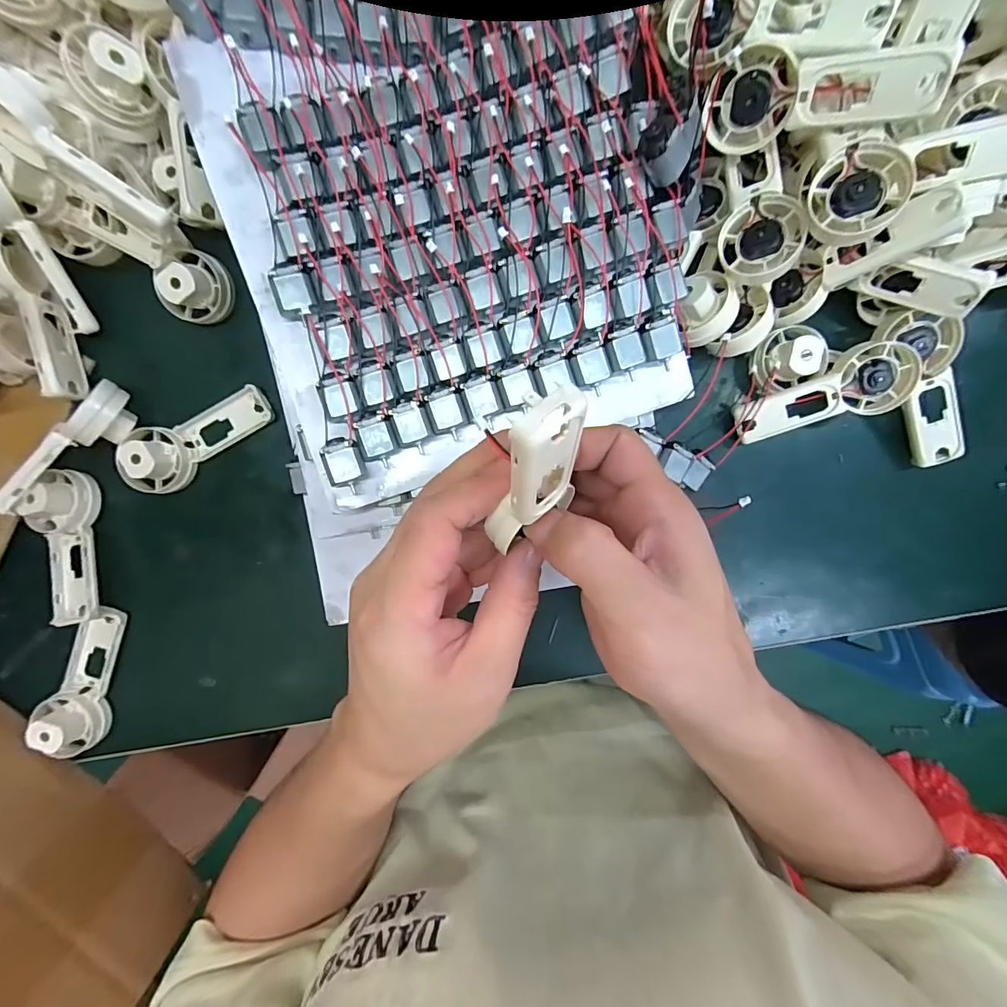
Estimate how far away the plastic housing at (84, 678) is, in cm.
28.9
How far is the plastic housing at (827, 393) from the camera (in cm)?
26.8
